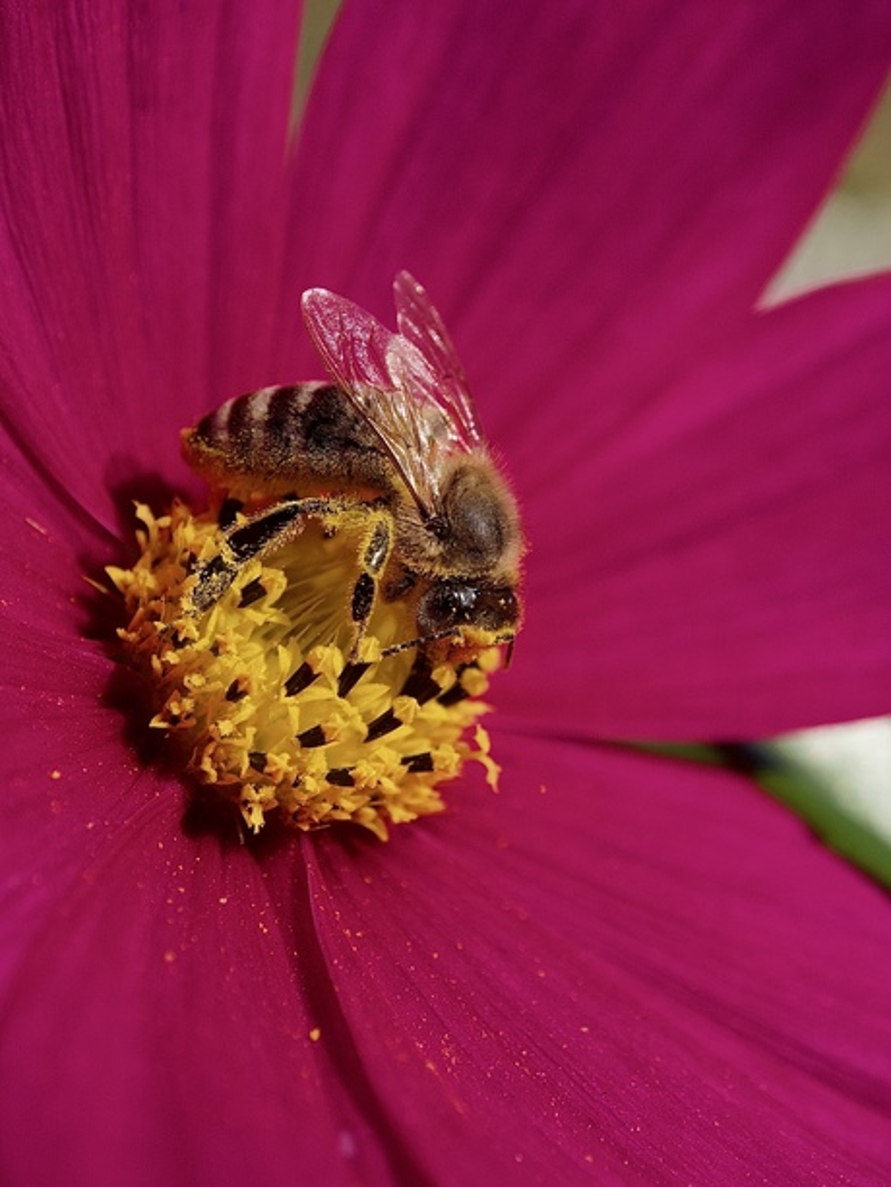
**Question:** What is the depth value of the spot at pixel [647, 74]?
A) 0.05 meters
B) 0.10 meters
**Answer:** B

**Question:** Tell me the distance from the viewpoint to the bee at pixel [372, 477].
A) 0.05 meters
B) 0.02 meters
C) 0.03 meters
D) 0.09 meters
**Answer:** D

**Question:** How distant is the spot at pixel [624, 773] from the spot at pixel [647, 74] in m? Roughly is fine.
**Answer:** 0.03 meters.

**Question:** Work out how far the spot at pixel [806, 548] is from the camera's viewpoint.
A) 0.15 meters
B) 0.10 meters
**Answer:** B

**Question:** Is the spot at pixel [624, 773] out past 0.05 meters from the camera?
A) No
B) Yes
**Answer:** B

**Question:** Guess how far the spot at pixel [359, 808] is from the lens.
A) 0.40 meters
B) 0.19 meters
C) 0.04 meters
D) 0.09 meters
**Answer:** D

